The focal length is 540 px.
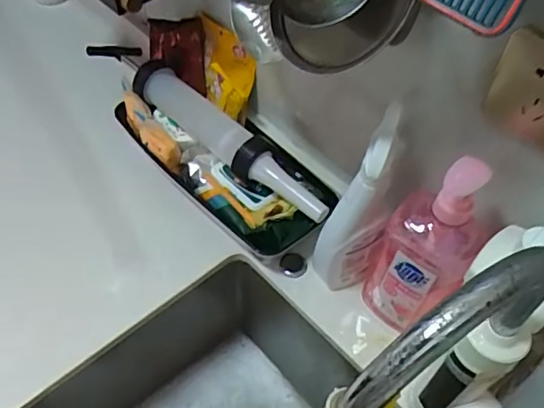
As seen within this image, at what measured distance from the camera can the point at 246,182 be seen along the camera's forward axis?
73.4cm

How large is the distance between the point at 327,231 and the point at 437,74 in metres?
0.213

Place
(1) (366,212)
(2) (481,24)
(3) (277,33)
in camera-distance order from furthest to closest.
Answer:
(1) (366,212), (3) (277,33), (2) (481,24)

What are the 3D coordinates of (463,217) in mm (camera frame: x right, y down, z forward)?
(184, 13, 514)

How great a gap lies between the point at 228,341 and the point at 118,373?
0.579ft

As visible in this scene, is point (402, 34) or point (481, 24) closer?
point (481, 24)

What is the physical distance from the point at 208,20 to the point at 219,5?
0.321 feet

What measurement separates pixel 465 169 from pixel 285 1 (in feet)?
0.723

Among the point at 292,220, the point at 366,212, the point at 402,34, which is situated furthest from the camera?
the point at 292,220

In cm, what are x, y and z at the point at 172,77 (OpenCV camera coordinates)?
(-14.5, -18.5, 78.2)

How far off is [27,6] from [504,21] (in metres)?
0.937

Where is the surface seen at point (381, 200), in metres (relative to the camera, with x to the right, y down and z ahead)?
(0.123, -0.004, 0.608)

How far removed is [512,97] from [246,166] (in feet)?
1.130

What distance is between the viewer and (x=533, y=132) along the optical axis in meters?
0.496

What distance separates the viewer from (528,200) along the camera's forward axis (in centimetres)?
52.3

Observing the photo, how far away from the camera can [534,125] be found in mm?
491

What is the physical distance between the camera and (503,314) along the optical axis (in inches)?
16.58

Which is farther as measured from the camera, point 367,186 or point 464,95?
point 367,186

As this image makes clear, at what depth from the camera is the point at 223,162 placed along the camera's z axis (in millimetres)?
755

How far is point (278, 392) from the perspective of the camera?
834mm

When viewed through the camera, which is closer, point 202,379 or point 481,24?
point 481,24

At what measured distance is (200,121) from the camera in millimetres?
770

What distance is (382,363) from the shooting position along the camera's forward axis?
0.291 metres
